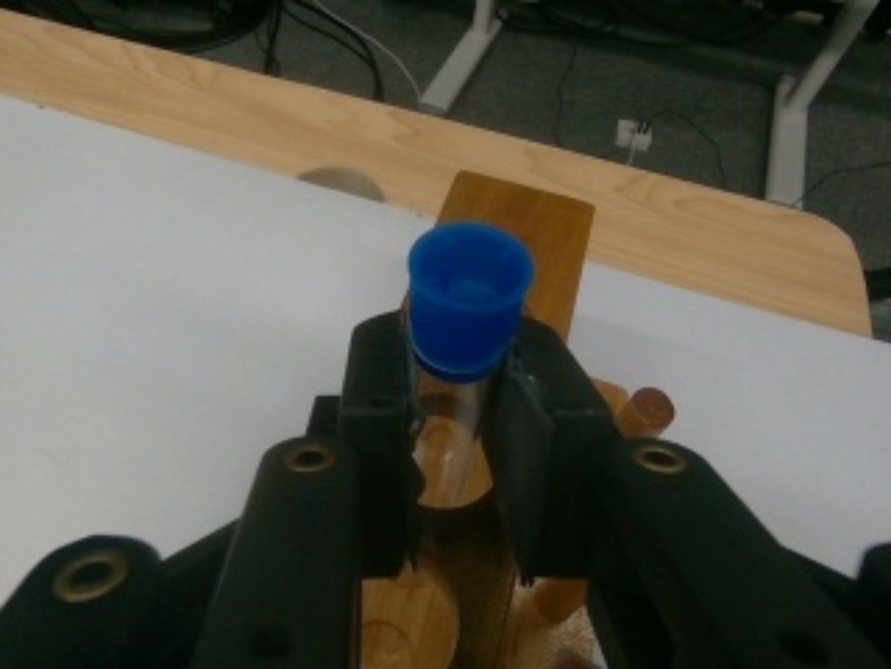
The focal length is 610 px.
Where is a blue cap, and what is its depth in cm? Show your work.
Pixel: (469, 260)
Edge pixels: (471, 224), (471, 380)
Apparent size = 380 - 224 = 156 px
Actual size ≈ 2.1 cm
Depth = focal length · actual size / apparent size = 610 · 2.1 / 156 = 8.2 cm
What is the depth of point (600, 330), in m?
0.232
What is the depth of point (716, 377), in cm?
22.0
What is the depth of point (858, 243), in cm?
118.5
